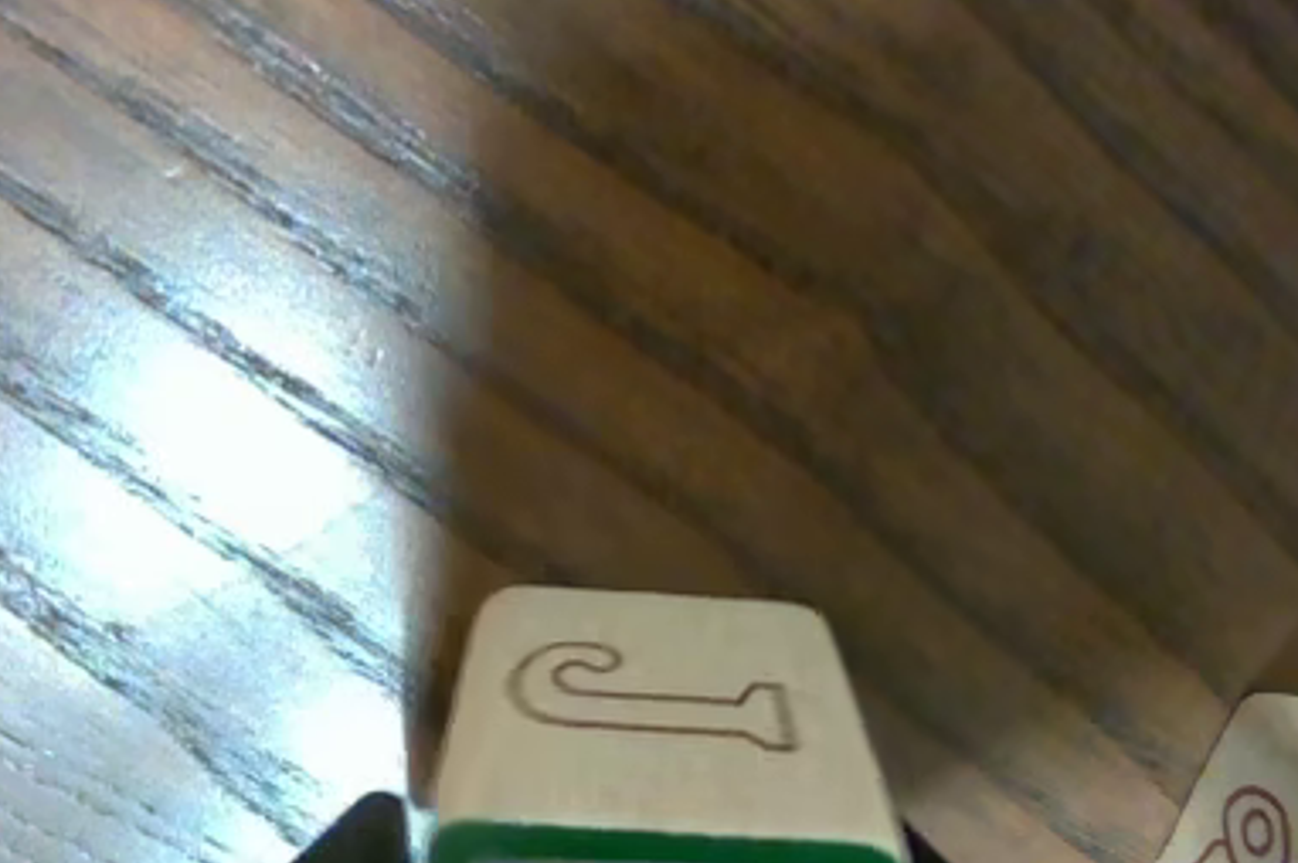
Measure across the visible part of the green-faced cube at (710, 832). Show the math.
Real size ≈ 2.8 cm
Opposite edges: (440, 832), (898, 832)
Apparent size = 898 - 440 = 458 px
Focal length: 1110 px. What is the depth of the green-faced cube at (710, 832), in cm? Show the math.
Depth = focal length * real size / apparent size = 1110 * 2.8 / 458 = 6.8 cm
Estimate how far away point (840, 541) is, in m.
0.092
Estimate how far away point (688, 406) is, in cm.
8.8
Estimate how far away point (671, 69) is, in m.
0.079
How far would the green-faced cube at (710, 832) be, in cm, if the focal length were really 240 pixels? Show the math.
Depth = focal length * real size / apparent size = 240 * 2.8 / 458 = 1.5 cm
